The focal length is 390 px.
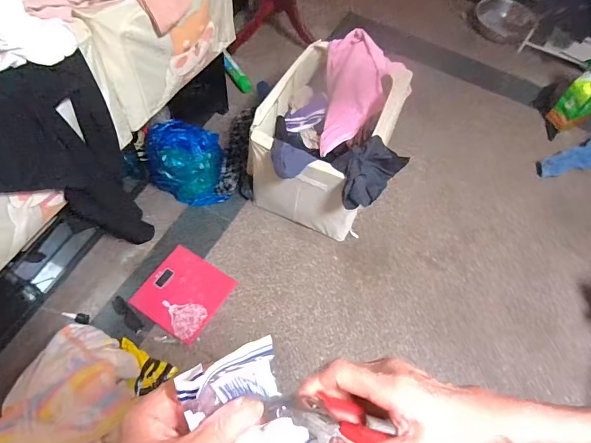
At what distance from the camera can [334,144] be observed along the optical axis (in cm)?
155.4

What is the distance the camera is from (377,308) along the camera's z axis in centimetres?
147.6

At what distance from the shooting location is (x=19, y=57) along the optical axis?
34.10 inches

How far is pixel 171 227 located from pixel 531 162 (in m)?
1.631

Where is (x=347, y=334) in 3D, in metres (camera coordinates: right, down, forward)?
(0.186, 0.411, 1.413)

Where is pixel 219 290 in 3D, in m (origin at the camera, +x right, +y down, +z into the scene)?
(-0.284, 0.262, 1.459)

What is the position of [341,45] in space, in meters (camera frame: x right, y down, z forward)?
(0.185, -0.707, 1.603)

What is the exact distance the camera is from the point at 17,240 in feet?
3.370

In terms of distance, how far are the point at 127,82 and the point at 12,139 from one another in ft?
1.234

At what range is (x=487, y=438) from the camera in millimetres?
294

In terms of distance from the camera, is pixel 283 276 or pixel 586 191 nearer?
pixel 283 276

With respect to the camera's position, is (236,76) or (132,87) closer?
(132,87)

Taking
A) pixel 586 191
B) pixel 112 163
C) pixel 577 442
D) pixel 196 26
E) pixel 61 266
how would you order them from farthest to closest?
pixel 586 191 > pixel 61 266 > pixel 196 26 > pixel 112 163 > pixel 577 442

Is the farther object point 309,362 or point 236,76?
point 236,76

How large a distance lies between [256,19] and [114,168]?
48.74 inches

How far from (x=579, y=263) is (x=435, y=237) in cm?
57.3

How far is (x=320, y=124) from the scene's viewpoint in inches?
64.30

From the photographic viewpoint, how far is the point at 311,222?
1.554m

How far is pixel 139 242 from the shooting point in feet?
4.943

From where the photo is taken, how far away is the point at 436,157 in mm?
1821

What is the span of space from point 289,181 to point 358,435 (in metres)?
1.168

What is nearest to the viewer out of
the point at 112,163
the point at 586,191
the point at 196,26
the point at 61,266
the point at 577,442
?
the point at 577,442

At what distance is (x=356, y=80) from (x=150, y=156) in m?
0.869
